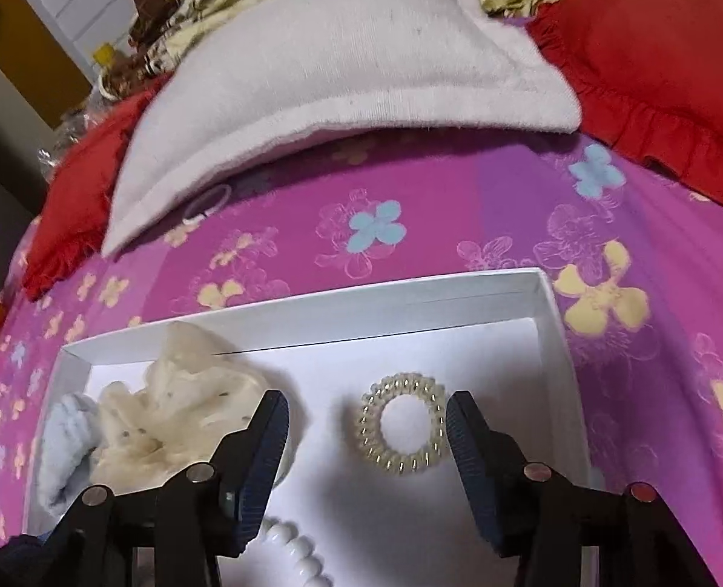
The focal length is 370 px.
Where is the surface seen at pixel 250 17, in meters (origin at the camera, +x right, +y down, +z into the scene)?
(-0.098, -0.246, 0.253)

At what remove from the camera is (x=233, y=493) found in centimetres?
7.0

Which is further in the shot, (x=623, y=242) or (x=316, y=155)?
(x=316, y=155)

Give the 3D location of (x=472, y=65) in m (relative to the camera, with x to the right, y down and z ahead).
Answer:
(0.064, -0.133, 0.181)

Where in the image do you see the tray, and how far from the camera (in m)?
(552, 337), 0.119 m

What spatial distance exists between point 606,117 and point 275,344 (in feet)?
0.781

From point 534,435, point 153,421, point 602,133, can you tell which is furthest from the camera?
point 602,133

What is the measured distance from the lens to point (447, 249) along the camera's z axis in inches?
7.36

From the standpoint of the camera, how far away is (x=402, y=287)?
14.4 centimetres

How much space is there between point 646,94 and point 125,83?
919 mm

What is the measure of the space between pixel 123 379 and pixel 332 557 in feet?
0.643

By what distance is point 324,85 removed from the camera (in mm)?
203

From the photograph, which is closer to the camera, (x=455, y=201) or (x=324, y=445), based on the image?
(x=324, y=445)

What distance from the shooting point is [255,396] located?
0.147 metres

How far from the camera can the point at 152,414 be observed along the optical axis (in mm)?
149

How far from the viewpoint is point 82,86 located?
0.819 m

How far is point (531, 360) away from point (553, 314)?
0.032m

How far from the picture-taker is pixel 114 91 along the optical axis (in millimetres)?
614

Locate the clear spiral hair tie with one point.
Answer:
[404, 434]
